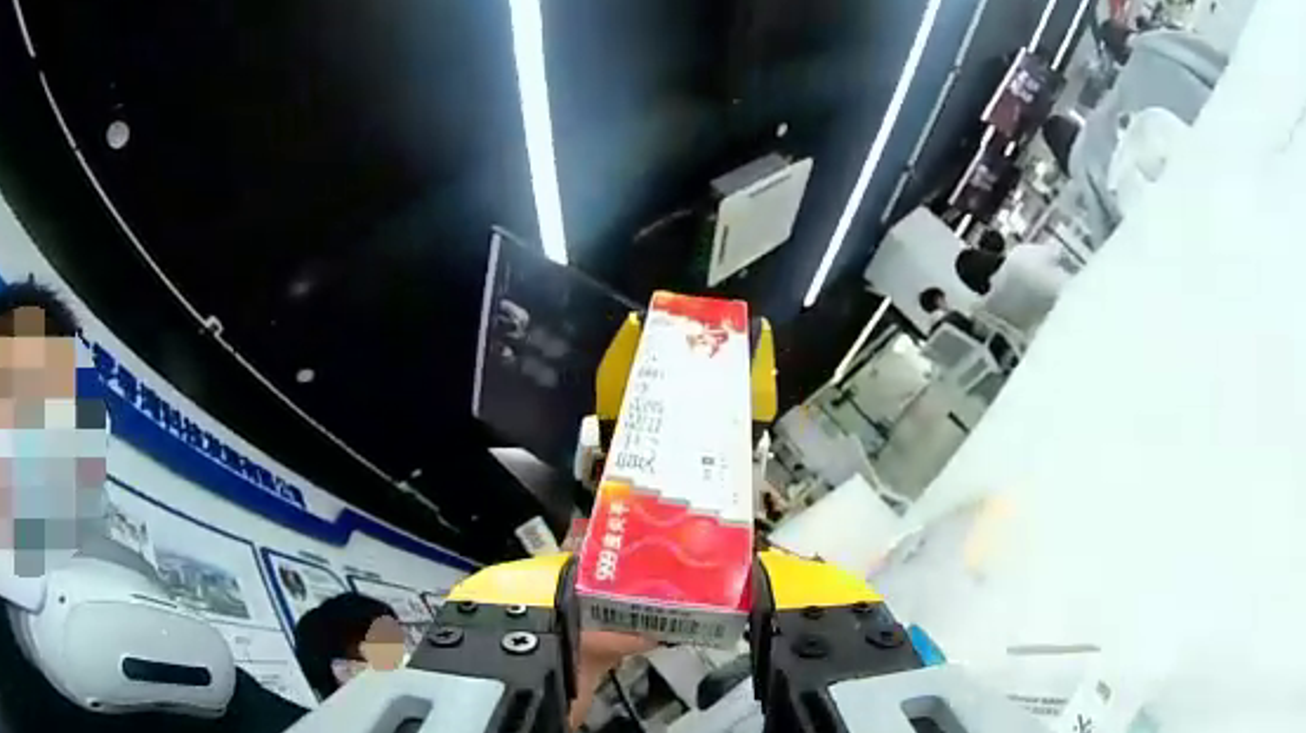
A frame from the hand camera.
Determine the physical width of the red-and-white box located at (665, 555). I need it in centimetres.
I'd put it at 4.0 centimetres.

